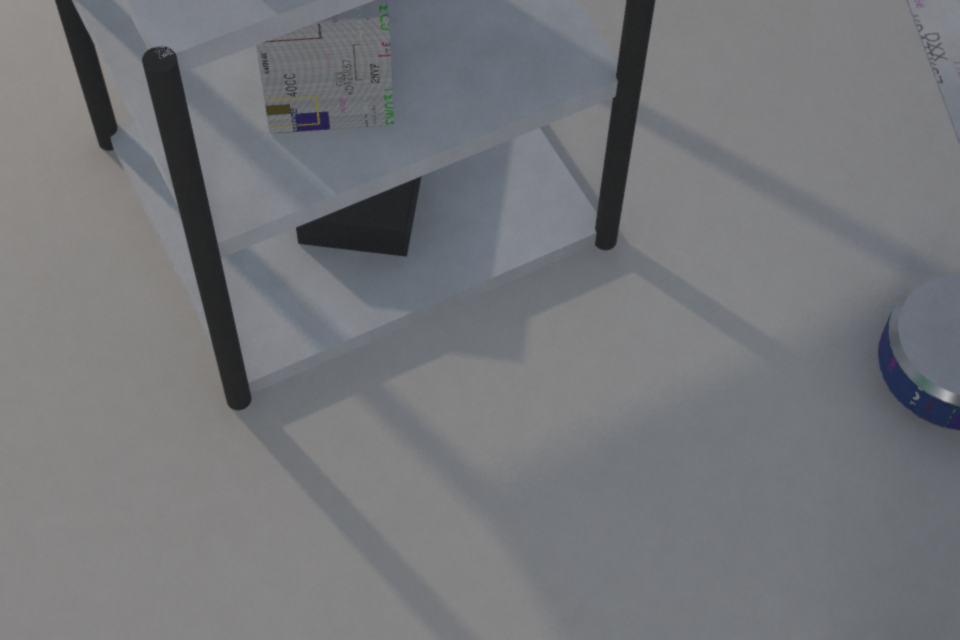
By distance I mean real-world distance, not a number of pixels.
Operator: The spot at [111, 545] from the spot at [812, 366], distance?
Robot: 392 millimeters
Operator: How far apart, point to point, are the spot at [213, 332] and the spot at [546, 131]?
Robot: 272 millimeters
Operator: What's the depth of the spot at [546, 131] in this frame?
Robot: 994 millimeters
